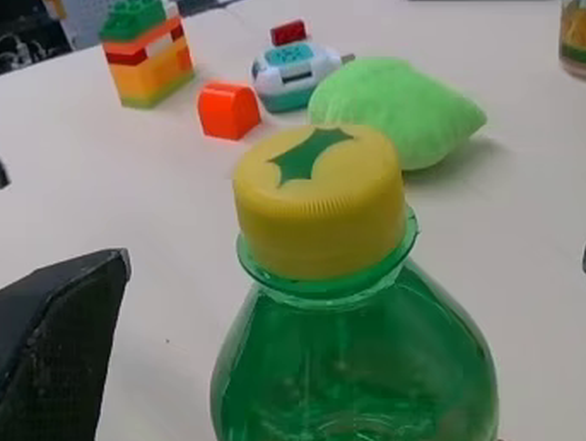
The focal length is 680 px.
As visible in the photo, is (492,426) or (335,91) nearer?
(492,426)

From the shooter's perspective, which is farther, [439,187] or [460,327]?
[439,187]

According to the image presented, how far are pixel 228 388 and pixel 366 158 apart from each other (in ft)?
0.182

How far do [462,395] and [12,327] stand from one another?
0.270 feet

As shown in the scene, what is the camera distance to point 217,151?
496 mm

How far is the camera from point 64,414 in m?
0.076

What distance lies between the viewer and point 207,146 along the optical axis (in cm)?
50.3

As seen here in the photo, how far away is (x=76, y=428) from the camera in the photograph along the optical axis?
80mm

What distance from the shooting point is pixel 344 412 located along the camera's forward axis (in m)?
0.116

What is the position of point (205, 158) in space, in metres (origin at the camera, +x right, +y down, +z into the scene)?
(-0.063, -0.045, 0.489)

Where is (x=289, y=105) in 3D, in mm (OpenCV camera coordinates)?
(-2, -89, 521)

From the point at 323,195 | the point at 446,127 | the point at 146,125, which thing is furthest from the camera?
the point at 146,125

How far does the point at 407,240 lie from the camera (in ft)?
0.351

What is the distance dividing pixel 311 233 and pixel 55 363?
0.125 feet

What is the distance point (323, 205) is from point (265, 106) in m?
0.440

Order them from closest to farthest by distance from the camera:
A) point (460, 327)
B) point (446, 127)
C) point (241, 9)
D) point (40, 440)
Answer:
1. point (40, 440)
2. point (460, 327)
3. point (446, 127)
4. point (241, 9)

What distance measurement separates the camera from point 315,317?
0.365 ft

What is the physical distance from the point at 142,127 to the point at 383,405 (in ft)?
1.527

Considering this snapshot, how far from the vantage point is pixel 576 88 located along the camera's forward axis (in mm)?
489

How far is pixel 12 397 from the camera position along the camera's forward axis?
0.065m

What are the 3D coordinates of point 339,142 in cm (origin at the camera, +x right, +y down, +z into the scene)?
(0.7, -1.2, 10.4)

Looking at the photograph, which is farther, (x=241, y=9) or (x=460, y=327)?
(x=241, y=9)

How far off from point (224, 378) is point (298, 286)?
0.124 feet
